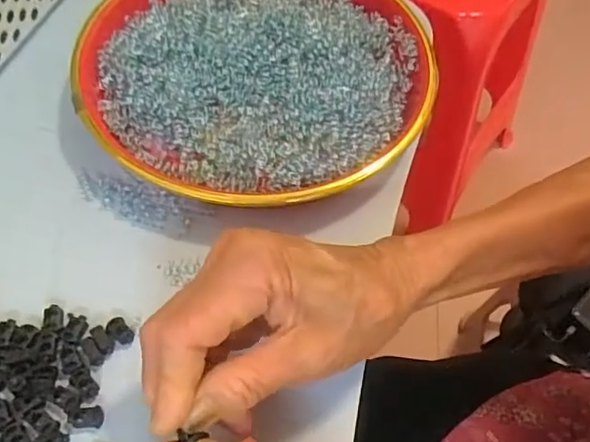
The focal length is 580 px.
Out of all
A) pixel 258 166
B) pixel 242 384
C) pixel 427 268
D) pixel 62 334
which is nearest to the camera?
pixel 242 384

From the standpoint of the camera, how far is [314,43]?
37.8 centimetres

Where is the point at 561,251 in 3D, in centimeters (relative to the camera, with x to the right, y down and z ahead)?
(13.7, 1.6, 29.2)

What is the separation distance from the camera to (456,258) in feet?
0.853

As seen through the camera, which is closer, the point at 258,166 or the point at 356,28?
the point at 258,166

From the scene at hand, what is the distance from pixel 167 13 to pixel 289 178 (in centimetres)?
13.8

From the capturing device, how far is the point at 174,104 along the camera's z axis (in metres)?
0.364

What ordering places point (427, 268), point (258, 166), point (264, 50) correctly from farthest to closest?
point (264, 50) → point (258, 166) → point (427, 268)

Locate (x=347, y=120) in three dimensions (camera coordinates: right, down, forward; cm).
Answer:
(3.3, -6.0, 36.5)

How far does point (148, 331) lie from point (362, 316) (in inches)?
3.49

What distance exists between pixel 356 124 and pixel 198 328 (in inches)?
7.57

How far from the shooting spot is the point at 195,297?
0.224 metres

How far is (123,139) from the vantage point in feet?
1.188

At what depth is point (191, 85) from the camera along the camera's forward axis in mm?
368

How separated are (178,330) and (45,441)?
10.1cm

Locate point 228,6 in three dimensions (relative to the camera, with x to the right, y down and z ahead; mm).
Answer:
(-42, -135, 395)

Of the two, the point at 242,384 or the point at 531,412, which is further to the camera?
the point at 531,412

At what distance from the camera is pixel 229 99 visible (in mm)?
374

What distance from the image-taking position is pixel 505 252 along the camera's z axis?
0.904 feet

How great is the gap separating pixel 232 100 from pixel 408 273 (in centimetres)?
18.0

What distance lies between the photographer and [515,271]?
28.3 centimetres

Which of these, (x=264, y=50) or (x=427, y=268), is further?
(x=264, y=50)

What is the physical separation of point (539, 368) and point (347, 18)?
1.736 ft
